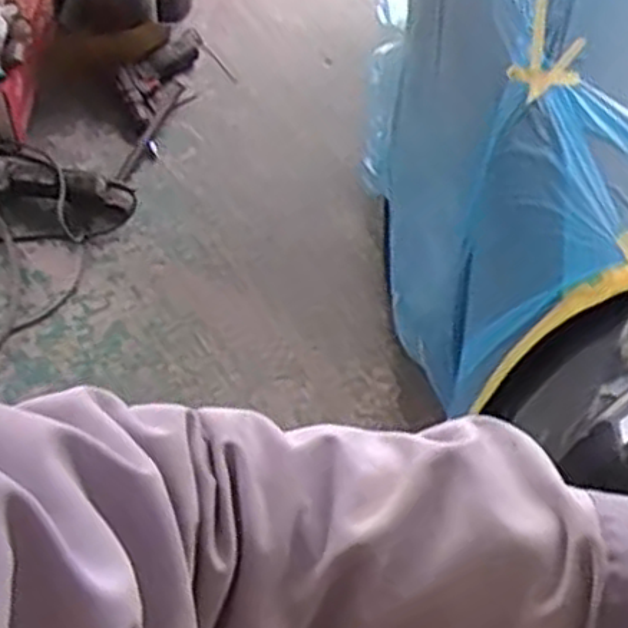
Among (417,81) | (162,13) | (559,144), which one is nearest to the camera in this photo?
(559,144)

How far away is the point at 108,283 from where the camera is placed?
5.522 ft

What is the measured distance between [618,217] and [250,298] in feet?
3.116

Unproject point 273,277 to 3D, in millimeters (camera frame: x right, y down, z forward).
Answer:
(-77, -69, 1727)

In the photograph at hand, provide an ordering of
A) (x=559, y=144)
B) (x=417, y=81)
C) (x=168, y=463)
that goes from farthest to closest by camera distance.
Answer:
(x=417, y=81)
(x=559, y=144)
(x=168, y=463)

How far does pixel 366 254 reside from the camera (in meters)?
1.724

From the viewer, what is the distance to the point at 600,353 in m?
0.858

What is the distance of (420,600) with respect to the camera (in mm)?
354

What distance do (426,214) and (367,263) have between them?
0.309m

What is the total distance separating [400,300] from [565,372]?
0.688m

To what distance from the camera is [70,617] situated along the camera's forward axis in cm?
26.7

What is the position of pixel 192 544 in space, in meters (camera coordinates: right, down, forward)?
(-0.045, 0.086, 0.341)

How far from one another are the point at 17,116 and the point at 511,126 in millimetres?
992

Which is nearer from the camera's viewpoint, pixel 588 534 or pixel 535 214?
pixel 588 534

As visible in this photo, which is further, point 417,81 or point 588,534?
point 417,81

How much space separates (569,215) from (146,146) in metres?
1.061

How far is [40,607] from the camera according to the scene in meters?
0.263

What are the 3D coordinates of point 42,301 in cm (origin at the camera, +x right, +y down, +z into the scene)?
(-48.6, -2.1, 163.4)

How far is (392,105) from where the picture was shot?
1706 millimetres

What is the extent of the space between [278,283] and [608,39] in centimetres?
91.1

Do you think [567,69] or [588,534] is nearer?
[588,534]

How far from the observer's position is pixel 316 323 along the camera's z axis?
5.594 feet

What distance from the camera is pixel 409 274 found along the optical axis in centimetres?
154.8
